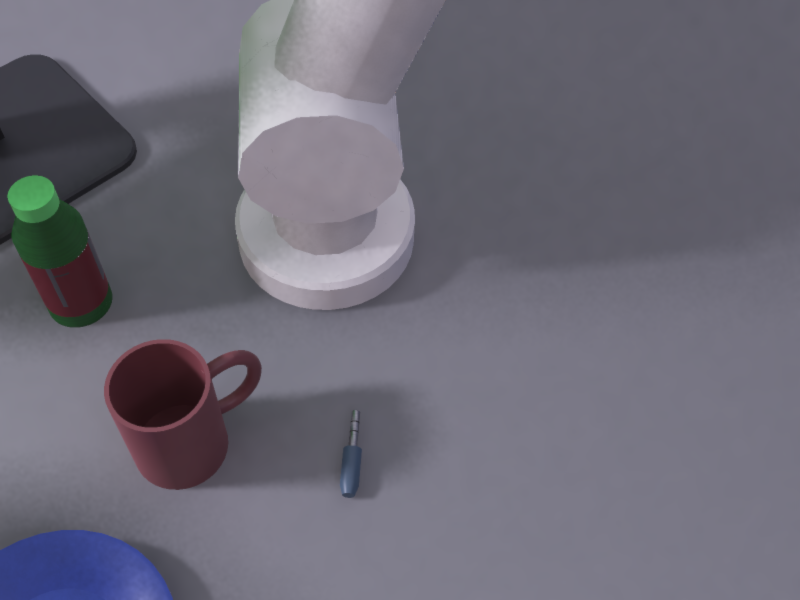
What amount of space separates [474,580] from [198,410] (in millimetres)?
212

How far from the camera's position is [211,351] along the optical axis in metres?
0.736

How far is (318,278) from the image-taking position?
2.401ft

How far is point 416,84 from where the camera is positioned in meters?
0.894

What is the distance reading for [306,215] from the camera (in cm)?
67.4

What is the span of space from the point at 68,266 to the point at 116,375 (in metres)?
0.105

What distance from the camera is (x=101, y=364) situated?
72.8 cm

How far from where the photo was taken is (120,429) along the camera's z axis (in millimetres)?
617

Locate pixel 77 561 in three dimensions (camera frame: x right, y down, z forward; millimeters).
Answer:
(-209, 169, 634)

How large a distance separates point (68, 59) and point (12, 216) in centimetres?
19.1

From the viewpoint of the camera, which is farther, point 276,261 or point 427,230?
point 427,230

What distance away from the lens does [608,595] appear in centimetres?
64.2

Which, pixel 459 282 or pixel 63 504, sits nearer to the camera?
pixel 63 504

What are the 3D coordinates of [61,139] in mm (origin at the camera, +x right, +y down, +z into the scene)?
(-288, -137, 835)

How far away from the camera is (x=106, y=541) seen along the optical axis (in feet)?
2.083

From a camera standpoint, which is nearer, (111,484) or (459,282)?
(111,484)

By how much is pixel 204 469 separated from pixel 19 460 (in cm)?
13.4

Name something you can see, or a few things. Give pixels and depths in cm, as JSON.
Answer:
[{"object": "plug", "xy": [351, 460], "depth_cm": 67.6}, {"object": "mug", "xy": [168, 396], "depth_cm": 69.2}]
